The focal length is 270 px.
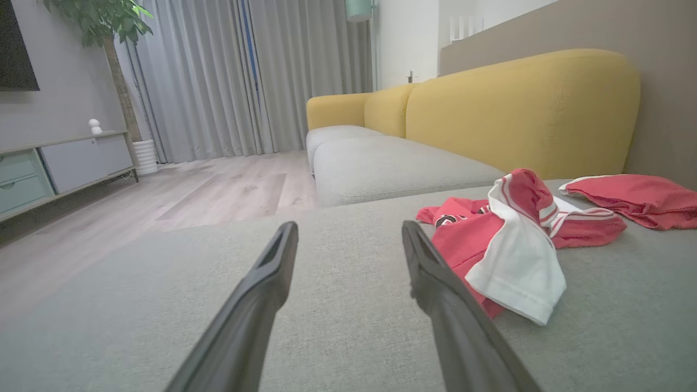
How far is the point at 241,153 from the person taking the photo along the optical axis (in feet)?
12.198

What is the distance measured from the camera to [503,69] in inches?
35.91

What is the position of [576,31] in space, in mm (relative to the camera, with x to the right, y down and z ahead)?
(797, -575, 909)

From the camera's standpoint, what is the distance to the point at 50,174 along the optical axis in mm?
1644

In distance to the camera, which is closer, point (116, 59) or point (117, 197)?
point (117, 197)

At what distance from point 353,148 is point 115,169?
233.9 centimetres

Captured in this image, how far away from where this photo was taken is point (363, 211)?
1.554 ft

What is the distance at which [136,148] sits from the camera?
2731mm

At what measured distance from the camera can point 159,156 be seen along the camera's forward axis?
140.03 inches

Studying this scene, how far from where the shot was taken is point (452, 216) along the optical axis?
32.3 cm

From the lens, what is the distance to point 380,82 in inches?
130.08

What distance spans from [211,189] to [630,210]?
2333 mm

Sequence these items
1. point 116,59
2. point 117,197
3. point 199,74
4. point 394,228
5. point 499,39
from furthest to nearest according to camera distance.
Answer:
point 199,74
point 116,59
point 117,197
point 499,39
point 394,228

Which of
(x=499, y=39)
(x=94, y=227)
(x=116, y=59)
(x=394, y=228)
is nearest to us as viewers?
(x=394, y=228)

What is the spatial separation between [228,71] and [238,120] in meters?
0.604

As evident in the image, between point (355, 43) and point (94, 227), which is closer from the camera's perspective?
point (94, 227)

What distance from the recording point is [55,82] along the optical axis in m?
2.117

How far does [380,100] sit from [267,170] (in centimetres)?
127.2

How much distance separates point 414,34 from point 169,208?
7.580 feet

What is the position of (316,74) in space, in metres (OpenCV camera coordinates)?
(-0.420, -1.618, 3.606)

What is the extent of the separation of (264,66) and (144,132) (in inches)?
69.79

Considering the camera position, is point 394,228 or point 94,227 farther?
point 94,227

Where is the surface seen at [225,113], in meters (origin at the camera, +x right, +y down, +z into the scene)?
(-1.614, -1.084, 3.532)
